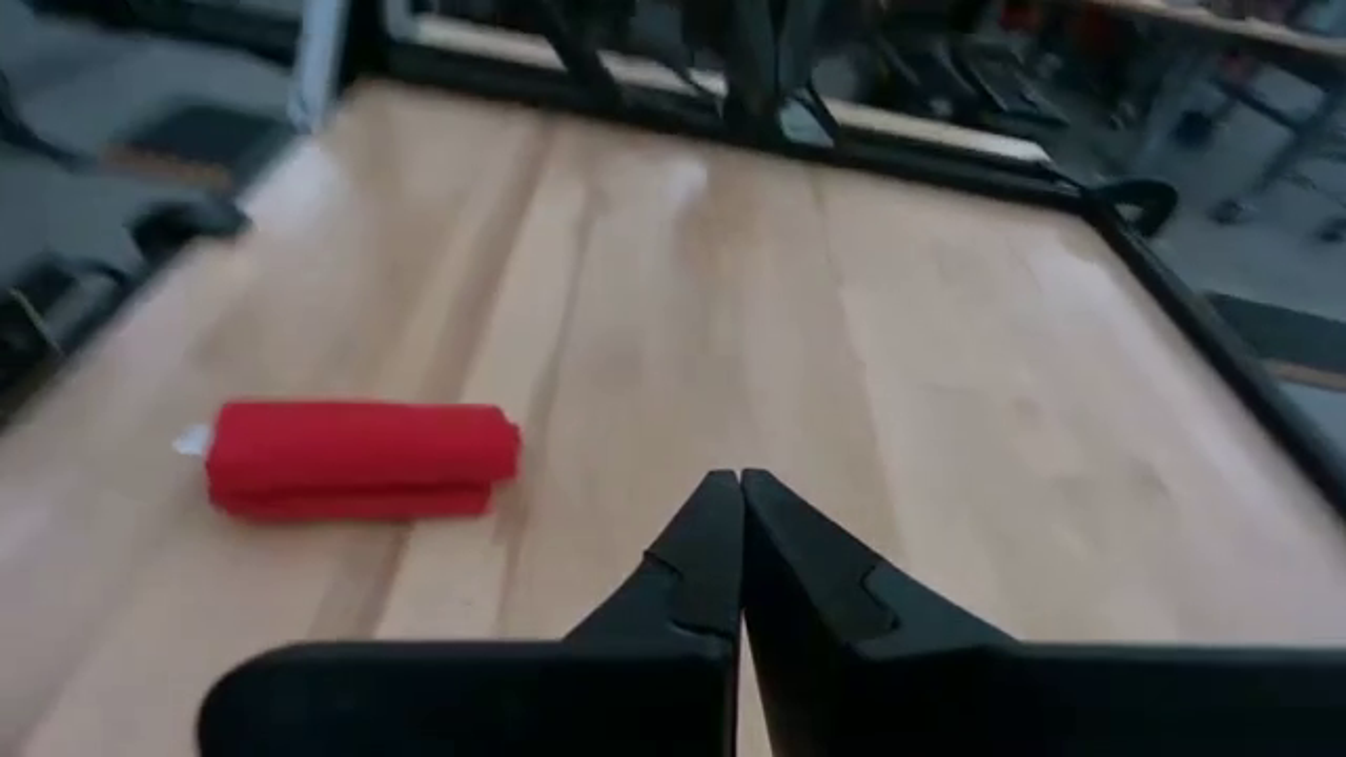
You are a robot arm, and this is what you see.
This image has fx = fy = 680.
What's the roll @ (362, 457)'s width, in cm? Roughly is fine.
5 cm
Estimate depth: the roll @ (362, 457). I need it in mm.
285 mm
